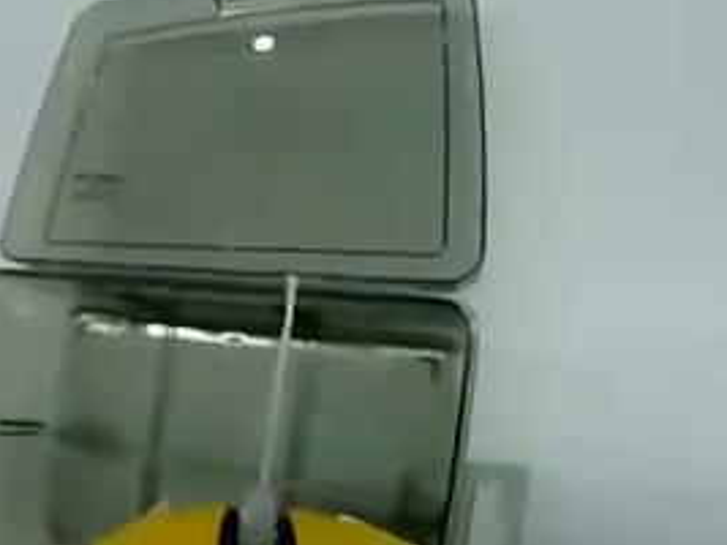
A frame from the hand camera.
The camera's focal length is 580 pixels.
Please report the distance between the lens and the spot at (437,306).
(a) 0.142 m (b) 0.340 m (c) 0.219 m (d) 0.528 m
Answer: (a) 0.142 m
Please report the distance between the lens and the spot at (151,173).
(a) 0.327 m (b) 0.186 m
Answer: (b) 0.186 m
Please report the distance between the lens and the spot at (238,431).
(a) 0.101 m (b) 0.341 m (c) 0.186 m (d) 0.055 m
Answer: (c) 0.186 m
Please report the distance between the lens and the spot at (262,450).
(a) 0.307 m (b) 0.183 m
Answer: (b) 0.183 m
Please report the distance between the lens and the spot at (502,42).
(a) 0.629 m (b) 0.112 m (c) 0.354 m (d) 0.199 m
Answer: (d) 0.199 m
Please report the distance between the lens and the spot at (153,222).
(a) 0.120 m (b) 0.180 m
Answer: (b) 0.180 m
Would you say the spot at (513,516) sits under 0.1 m away from the camera?
(a) No (b) Yes
Answer: (a) No
What is the distance between the spot at (151,173) and the spot at (513,516), measured point to point?
(a) 0.747 m (b) 0.351 m (c) 0.077 m (d) 0.165 m
Answer: (d) 0.165 m
